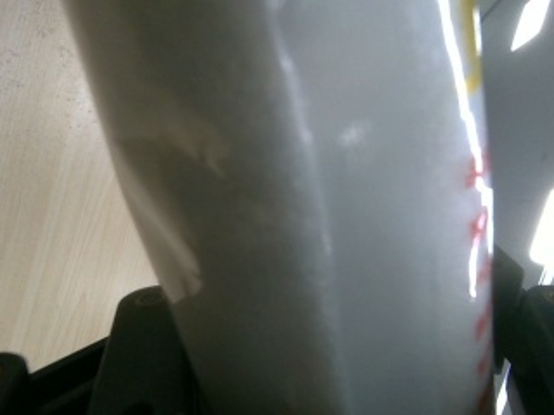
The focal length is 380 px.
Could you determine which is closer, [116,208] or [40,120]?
[40,120]

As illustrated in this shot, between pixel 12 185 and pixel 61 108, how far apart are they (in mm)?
49

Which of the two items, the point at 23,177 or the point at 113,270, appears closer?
the point at 23,177

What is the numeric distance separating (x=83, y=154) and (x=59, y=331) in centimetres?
13.8

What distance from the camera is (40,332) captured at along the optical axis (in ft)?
0.864

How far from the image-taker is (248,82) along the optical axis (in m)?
0.044

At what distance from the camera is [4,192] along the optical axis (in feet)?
0.632

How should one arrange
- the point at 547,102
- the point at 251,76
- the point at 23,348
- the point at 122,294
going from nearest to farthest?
the point at 251,76, the point at 23,348, the point at 122,294, the point at 547,102

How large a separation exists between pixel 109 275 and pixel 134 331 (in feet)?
0.982

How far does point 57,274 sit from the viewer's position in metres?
0.261

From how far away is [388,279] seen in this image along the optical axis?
0.180 feet

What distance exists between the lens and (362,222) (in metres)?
0.052

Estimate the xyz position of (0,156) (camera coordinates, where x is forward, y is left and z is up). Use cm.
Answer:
(18.4, 13.0, 2.4)

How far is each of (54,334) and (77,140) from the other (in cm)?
14.7

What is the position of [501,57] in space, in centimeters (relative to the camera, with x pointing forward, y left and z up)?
(241.3, -149.6, 100.0)

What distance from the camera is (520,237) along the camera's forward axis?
2146mm

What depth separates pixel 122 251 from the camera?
34.5 cm

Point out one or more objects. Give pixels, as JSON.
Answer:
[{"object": "pouch", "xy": [321, 199]}]
